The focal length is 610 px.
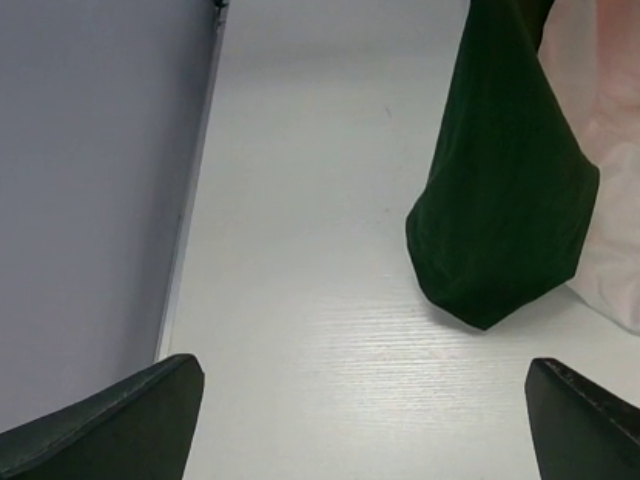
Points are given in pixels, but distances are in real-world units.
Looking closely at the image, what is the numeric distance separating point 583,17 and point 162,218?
1.407 feet

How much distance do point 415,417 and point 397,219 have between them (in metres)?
0.184

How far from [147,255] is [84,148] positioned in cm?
12.0

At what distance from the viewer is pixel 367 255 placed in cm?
55.0

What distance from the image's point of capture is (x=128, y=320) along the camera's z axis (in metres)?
0.560

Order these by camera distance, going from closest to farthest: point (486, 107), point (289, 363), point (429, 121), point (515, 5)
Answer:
point (515, 5) < point (486, 107) < point (289, 363) < point (429, 121)

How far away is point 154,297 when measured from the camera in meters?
0.604

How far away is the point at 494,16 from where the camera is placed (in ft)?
0.944

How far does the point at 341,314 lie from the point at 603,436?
0.440m

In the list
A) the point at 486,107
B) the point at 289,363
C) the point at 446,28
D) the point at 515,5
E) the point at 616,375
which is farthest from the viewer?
the point at 446,28

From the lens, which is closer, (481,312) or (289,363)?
(481,312)

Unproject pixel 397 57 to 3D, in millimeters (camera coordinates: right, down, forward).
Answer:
(83, -192, 656)

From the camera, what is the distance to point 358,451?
1.532ft

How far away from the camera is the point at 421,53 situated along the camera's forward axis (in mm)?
650

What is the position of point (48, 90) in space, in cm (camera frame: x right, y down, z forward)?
(-20.3, -11.2, 48.8)

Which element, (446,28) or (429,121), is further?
(446,28)

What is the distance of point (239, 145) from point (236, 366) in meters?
0.240

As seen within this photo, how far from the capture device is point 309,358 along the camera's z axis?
51.6 centimetres

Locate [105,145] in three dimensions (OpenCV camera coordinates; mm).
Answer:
(-184, -80, 552)

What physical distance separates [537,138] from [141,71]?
1.362 ft

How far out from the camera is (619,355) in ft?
1.472

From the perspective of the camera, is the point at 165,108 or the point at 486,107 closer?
the point at 486,107

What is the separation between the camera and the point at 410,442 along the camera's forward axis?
0.460 metres
